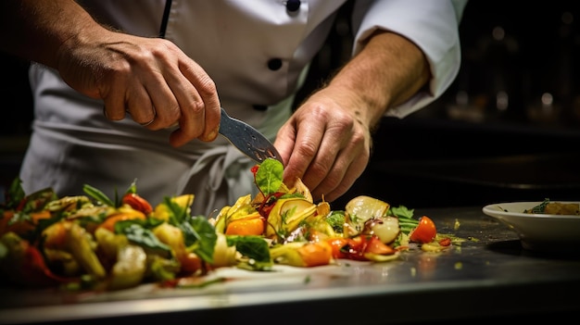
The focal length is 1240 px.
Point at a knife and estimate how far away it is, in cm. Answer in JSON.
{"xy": [247, 139], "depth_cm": 129.7}
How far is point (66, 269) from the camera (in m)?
1.03
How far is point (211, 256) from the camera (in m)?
1.05
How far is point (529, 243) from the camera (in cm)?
117.3
